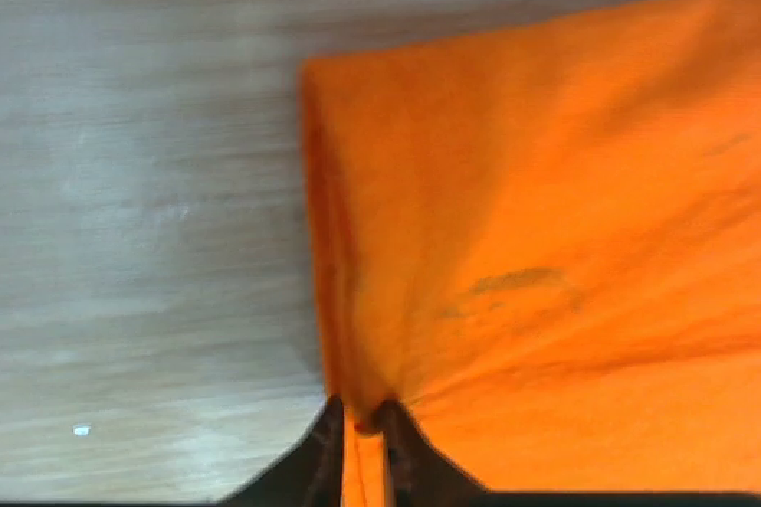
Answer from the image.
Q: Please report the left/right offset of the cloth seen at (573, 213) from the gripper. A rough figure will do.
A: 5 cm to the right, approximately.
Q: The cloth: still ahead of the fingertips after they advance 3 cm in the direction they face?
A: No.
